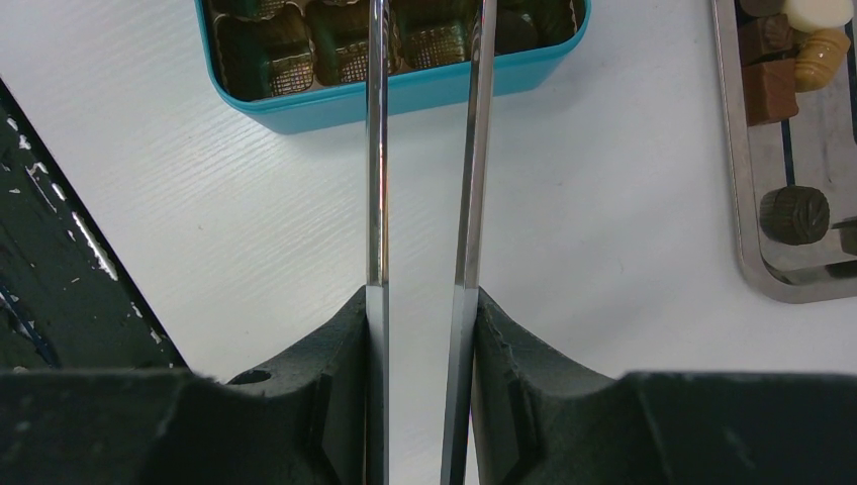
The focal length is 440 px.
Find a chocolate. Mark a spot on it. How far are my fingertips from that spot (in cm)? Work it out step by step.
Where the fingertips would meet: at (421, 293), depth ≈ 15.0 cm
Chocolate: at (769, 76), depth ≈ 24.8 cm
Forward = object depth − fingertip depth = 24.8 − 15.0 = 9.8 cm
Right of the fingertips ≈ 19.9 cm
Down from the fingertips ≈ -11.3 cm
Distance = √(forward² + right² + down²) = √(9.8² + 19.9² + (-11.3)²) = 24.9 cm
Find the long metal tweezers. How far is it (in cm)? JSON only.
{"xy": [465, 297], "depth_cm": 11.7}
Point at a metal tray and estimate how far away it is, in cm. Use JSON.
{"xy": [798, 152], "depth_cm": 26.6}
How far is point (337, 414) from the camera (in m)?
0.080
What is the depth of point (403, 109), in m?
0.250
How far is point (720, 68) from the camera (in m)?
0.259
